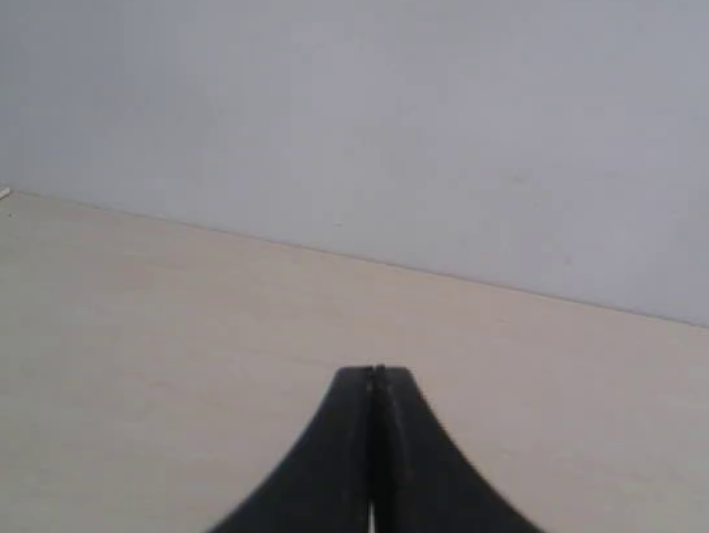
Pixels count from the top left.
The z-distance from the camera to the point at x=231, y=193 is 676 mm.
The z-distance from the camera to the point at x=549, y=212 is 646 mm.
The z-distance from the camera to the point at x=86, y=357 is 475 mm.
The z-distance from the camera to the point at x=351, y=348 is 536 mm.
